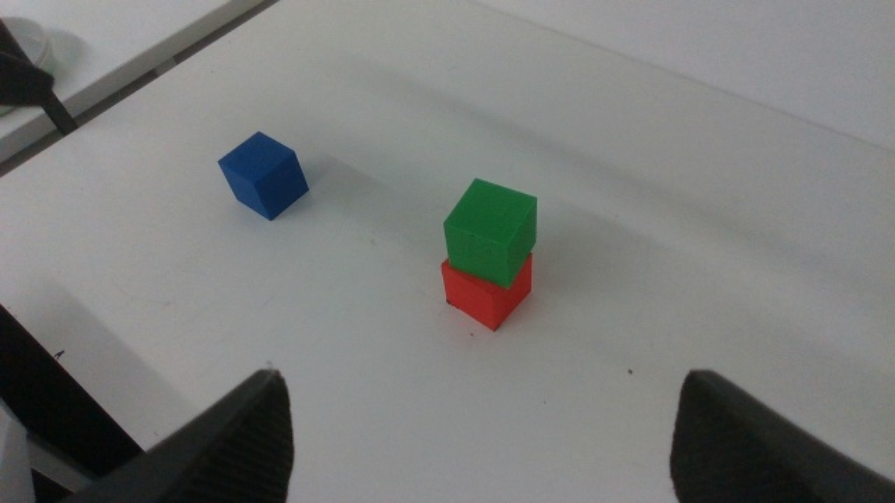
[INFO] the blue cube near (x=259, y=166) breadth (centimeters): 7
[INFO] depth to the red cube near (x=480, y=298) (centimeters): 47
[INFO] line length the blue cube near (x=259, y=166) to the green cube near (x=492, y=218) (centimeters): 24
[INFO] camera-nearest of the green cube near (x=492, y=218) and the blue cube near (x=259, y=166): green cube
